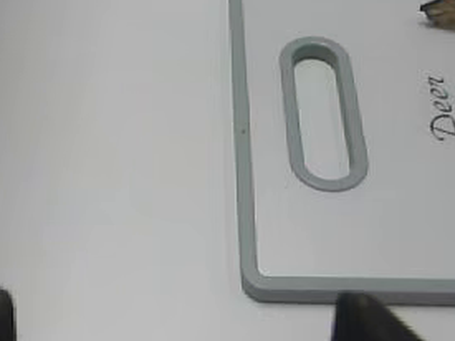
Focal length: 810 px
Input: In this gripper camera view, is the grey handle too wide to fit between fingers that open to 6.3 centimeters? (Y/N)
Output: N
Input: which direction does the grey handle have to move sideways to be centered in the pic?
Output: left
